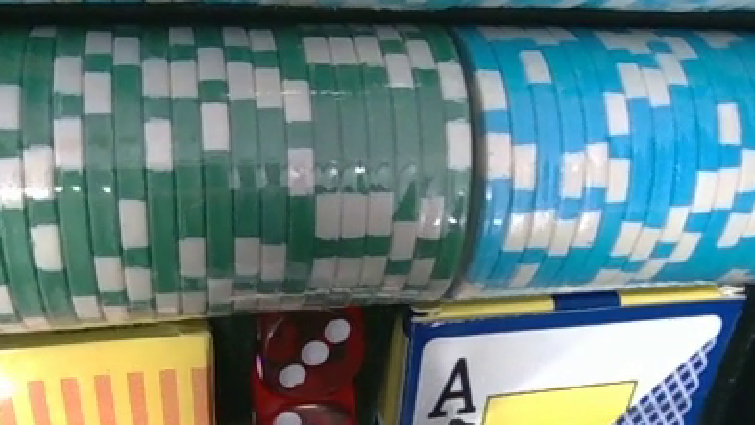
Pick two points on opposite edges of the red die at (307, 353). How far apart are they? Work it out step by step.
Real size ≈ 1.8 cm
Edges: (258, 353), (362, 353)
Size in pixels = 362 − 258 = 104 px
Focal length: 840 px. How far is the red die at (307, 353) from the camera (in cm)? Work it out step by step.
Depth = focal length × real size / size in pixels = 840 × 1.8 / 104 = 14.5 cm
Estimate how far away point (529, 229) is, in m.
0.109
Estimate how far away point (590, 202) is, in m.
0.110
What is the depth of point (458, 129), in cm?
10.4
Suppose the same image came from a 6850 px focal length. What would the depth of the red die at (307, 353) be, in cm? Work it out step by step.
Depth = focal length × real size / size in pixels = 6850 × 1.8 / 104 = 118.6 cm
